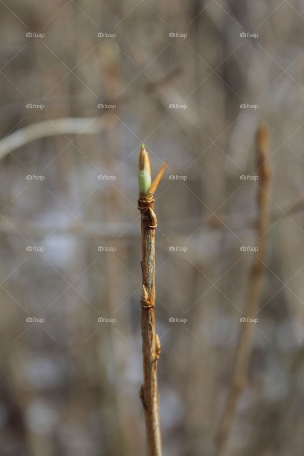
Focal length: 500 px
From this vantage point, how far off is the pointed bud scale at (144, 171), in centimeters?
15.0 cm
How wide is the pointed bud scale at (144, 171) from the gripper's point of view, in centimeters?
0.4 cm
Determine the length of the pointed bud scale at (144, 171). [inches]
0.6 in
